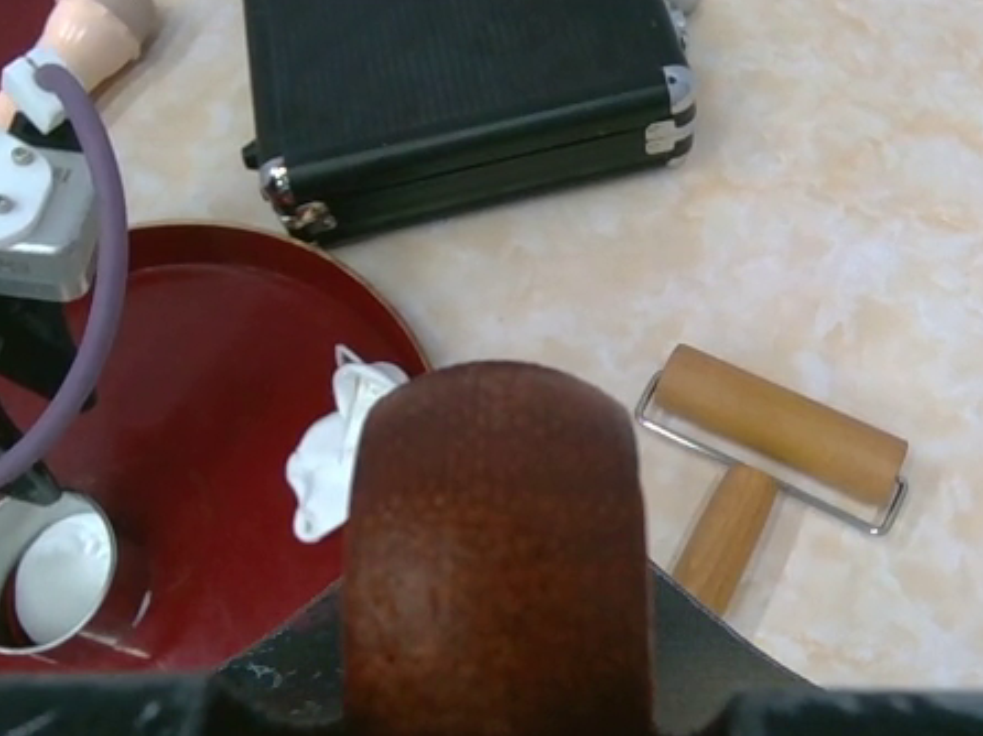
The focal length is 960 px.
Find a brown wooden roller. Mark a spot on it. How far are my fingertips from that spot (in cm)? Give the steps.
Where the fingertips would meet: at (517, 495), depth ≈ 14.9 cm
Brown wooden roller: at (499, 578), depth ≈ 6.9 cm
Forward = object depth − fingertip depth = 6.9 − 14.9 = -8.0 cm
Right of the fingertips ≈ 0.1 cm
Down from the fingertips ≈ -0.5 cm
Straight-line distance = √(forward² + right² + down²) = √((-8.0)² + 0.1² + (-0.5)²) = 8.0 cm
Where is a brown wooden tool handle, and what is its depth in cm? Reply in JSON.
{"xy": [715, 560], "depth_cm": 37.6}
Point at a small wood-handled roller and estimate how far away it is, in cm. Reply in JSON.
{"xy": [765, 428], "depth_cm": 40.1}
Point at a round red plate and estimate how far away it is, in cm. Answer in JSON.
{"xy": [247, 307], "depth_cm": 47.4}
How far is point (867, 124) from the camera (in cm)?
49.4
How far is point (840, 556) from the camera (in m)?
0.399
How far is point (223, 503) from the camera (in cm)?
42.9
